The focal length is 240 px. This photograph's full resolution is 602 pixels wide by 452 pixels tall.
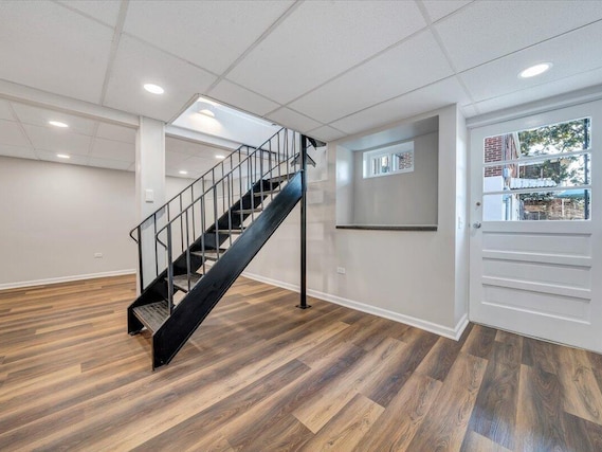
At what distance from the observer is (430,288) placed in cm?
266

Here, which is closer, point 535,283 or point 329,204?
point 535,283

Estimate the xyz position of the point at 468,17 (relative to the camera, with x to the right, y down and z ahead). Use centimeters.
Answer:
(95, -119, 141)

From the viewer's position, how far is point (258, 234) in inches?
105

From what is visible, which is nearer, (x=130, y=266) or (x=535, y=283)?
(x=535, y=283)

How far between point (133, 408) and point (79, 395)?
461mm

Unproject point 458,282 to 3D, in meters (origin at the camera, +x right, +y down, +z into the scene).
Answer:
(1.65, 0.59, 2.59)

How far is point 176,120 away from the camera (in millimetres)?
3010

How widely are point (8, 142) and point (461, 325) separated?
661cm

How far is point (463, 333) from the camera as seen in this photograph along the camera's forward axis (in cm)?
256

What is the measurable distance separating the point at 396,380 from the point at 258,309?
197 centimetres

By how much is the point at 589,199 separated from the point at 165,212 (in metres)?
4.53

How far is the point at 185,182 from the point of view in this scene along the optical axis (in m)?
6.64

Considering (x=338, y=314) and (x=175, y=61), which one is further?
(x=338, y=314)

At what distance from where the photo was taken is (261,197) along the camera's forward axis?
11.2 feet

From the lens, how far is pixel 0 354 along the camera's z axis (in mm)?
2115

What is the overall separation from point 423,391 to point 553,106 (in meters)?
2.80

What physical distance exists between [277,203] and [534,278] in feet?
9.11

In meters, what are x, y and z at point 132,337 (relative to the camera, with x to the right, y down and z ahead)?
(-1.74, 1.15, 2.47)

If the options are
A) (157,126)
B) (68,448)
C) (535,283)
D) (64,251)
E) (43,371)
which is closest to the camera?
(68,448)

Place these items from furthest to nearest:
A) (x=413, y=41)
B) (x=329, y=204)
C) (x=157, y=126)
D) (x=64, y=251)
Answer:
(x=64, y=251)
(x=329, y=204)
(x=157, y=126)
(x=413, y=41)

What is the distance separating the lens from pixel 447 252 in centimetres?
253

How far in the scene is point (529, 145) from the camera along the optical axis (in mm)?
2513
